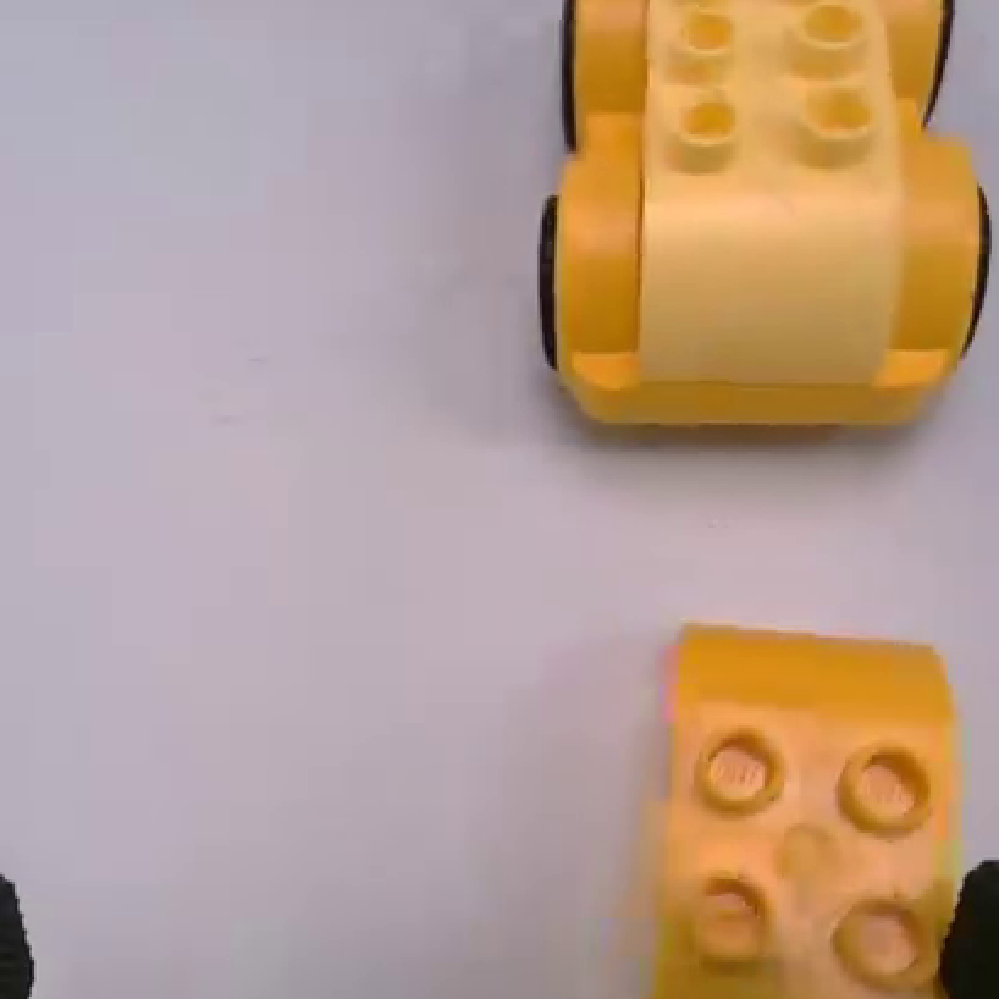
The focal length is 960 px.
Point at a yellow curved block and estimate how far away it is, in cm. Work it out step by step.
Position in the image: (765, 243)
Endpoints: (558, 202), (980, 202)
Apparent size = 980 - 558 = 422 px
Actual size ≈ 5.4 cm
Depth = focal length * actual size / apparent size = 960 * 5.4 / 422 = 12.3 cm
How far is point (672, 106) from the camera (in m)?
0.122
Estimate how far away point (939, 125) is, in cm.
16.9
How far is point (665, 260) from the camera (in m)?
0.121
